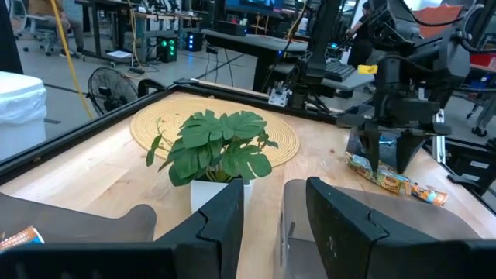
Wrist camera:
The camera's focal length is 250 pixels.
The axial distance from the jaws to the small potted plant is 118 mm.
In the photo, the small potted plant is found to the left of the gripper.
